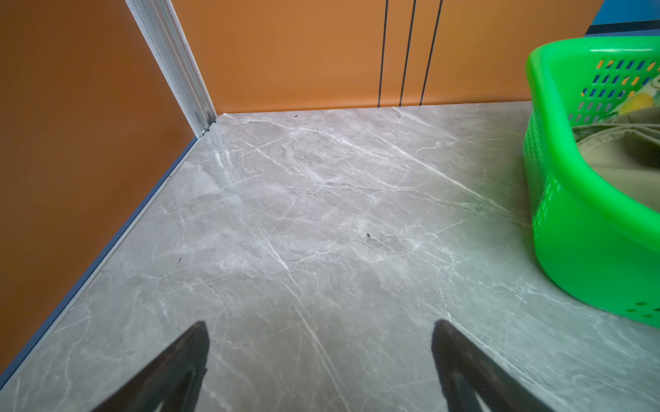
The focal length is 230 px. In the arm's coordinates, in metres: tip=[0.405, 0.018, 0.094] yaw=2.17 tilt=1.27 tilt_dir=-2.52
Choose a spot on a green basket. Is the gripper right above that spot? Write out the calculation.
Green basket: at (596, 232)
Going straight down, the gripper lands at: (330, 380)
Gap right in the image ≈ 0.159 m
Gap up in the image ≈ 0.050 m
Image right, in the arm's axes = (cos(yaw), sin(yaw)) = (cos(2.17), sin(2.17)) = (-0.564, 0.826)
Image up, in the arm's axes = (-sin(yaw), cos(yaw)) = (-0.826, -0.564)
Move = gap right × image right + gap up × image up = 0.159 × (-0.564, 0.826) + 0.050 × (-0.826, -0.564) = (-0.131, 0.103) m
Target = tip + move = (0.405, 0.018) + (-0.131, 0.103) = (0.274, 0.121) m
Length of the move = √((-0.131)² + 0.103²) = 0.167 m
Lined up (within 0.02 m)? 0.167 ≥ 0.02, so no
